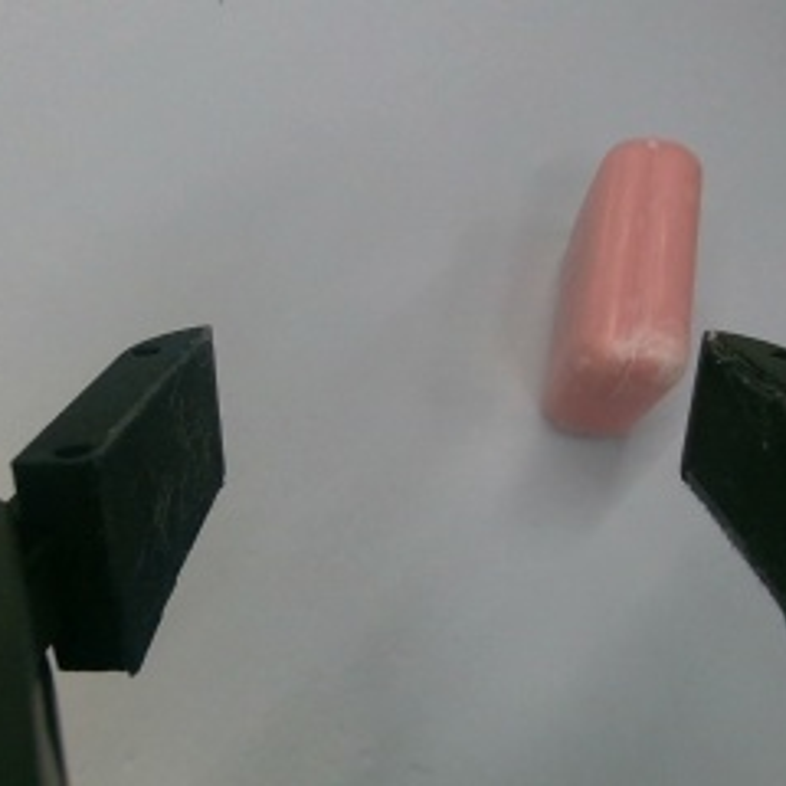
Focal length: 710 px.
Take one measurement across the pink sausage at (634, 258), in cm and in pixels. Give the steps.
Actual size ≈ 8.5 cm
Edges: (607, 434), (652, 142)
Size in the image = √((652 − 607)² + (434 − 142)²) = 295 px
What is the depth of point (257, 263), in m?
0.249
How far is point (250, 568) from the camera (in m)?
0.209
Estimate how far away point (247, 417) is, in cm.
22.7
